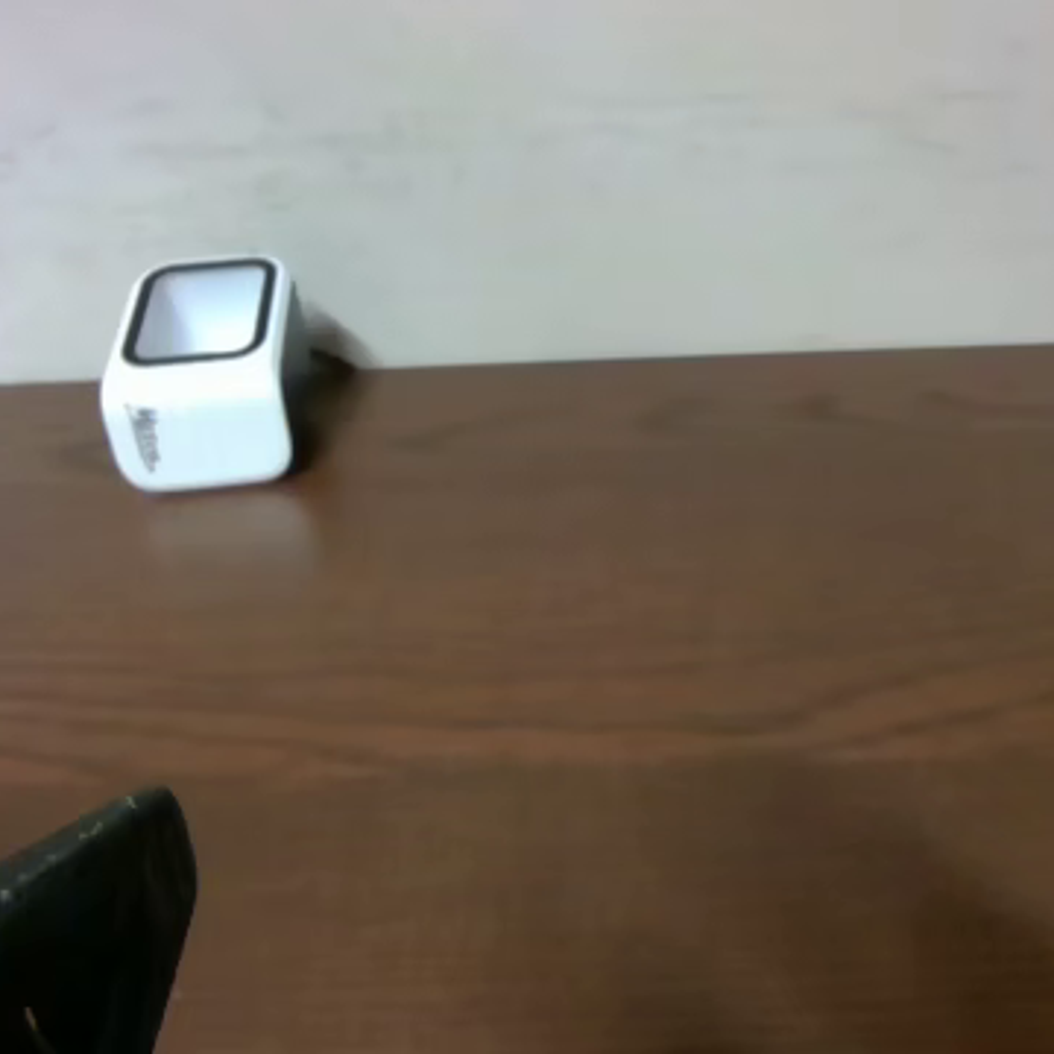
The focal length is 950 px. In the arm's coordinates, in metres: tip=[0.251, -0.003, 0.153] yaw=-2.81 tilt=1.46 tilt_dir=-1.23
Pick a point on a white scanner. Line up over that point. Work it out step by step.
White scanner: at (206, 373)
Where the gripper would land: below the picture
Gap right in the picture ≈ -0.231 m
Gap up in the picture ≈ 0.374 m
Picture right, in the arm's axes = (cos(yaw), sin(yaw)) = (cos(-2.81), sin(-2.81)) = (-0.946, -0.326)
Picture up, in the arm's axes = (-sin(yaw), cos(yaw)) = (0.326, -0.946)
Move = gap right × picture right + gap up × picture up = -0.231 × (-0.946, -0.326) + 0.374 × (0.326, -0.946) = (0.340, -0.278) m
Target = tip + move = (0.251, -0.003) + (0.340, -0.278) = (0.591, -0.281) m
Length of the move = √(0.340² + (-0.278)²) = 0.439 m
Lined up already (within 0.02 m)? 0.439 ≥ 0.02, so no
